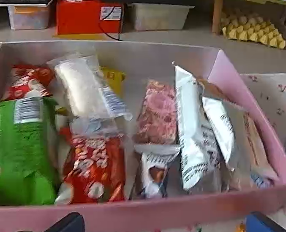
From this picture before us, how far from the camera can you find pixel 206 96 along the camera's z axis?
0.874 feet

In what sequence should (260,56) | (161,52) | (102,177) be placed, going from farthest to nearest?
(260,56) → (161,52) → (102,177)

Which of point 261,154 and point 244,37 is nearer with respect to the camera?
point 261,154

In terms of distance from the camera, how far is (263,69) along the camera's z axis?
1.052 m

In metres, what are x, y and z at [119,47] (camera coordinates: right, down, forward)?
(-0.026, -0.073, 0.330)

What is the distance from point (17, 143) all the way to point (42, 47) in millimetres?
139

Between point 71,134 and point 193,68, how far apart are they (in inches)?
7.41

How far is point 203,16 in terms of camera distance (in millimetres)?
1238

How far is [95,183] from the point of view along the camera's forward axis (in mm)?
210

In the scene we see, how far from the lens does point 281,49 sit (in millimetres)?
1196

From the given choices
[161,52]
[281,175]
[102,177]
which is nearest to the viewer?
[102,177]

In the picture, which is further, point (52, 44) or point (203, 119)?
point (52, 44)

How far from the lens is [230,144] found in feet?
0.754

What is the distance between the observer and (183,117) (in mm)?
265

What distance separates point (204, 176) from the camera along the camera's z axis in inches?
8.70

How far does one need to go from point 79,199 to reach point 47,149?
0.134 feet

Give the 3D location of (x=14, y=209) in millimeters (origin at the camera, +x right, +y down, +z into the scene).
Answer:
(-78, 54, 171)

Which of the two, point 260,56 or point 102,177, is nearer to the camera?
point 102,177

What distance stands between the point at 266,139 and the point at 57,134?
0.181 meters

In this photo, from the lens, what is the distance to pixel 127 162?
247mm

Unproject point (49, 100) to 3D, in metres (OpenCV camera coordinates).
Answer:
(-0.076, -0.013, 0.251)

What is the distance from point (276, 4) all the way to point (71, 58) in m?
1.361

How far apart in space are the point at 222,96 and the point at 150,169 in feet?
0.482
